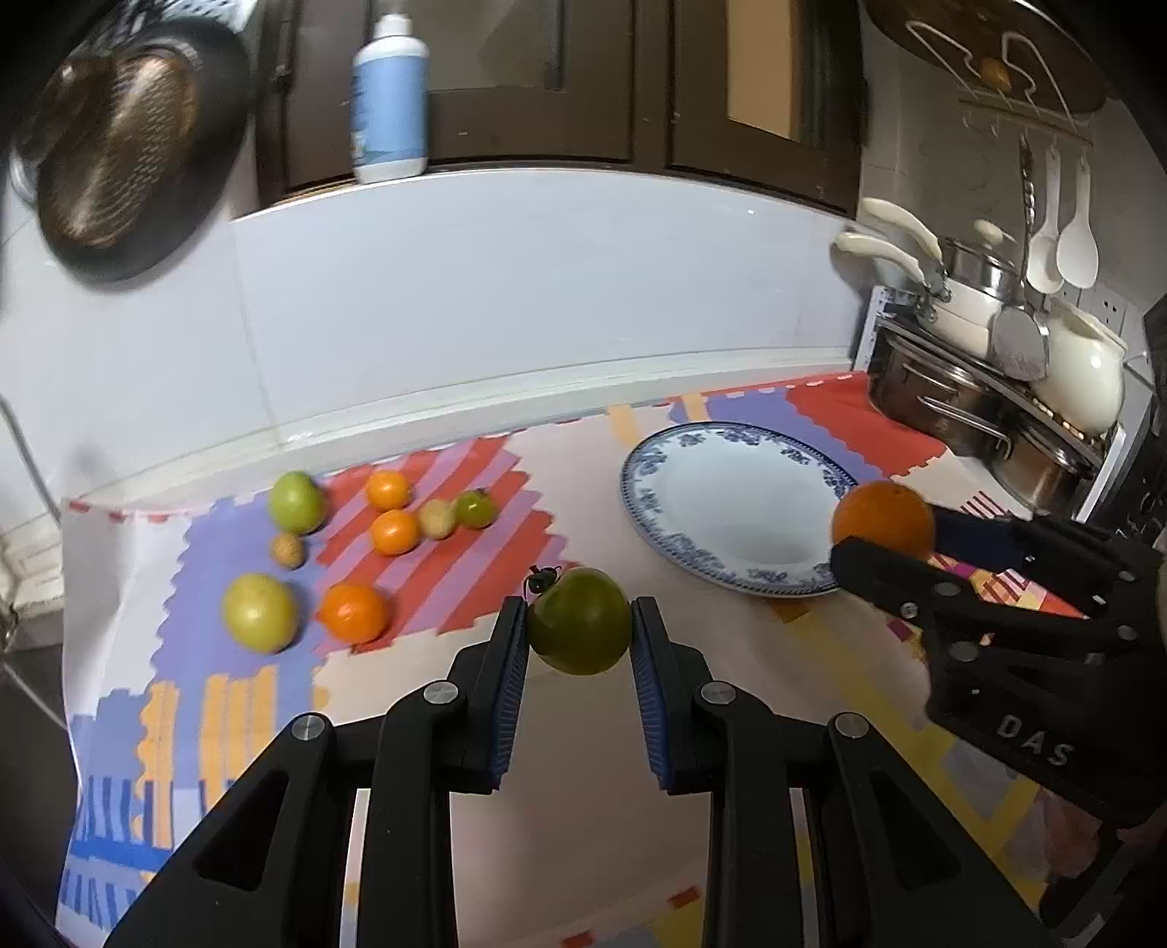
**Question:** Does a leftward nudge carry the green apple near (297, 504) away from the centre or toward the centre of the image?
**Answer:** Away from the centre

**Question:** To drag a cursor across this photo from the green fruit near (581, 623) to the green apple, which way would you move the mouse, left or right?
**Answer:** Left

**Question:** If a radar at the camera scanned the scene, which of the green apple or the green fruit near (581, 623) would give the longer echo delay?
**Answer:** The green apple

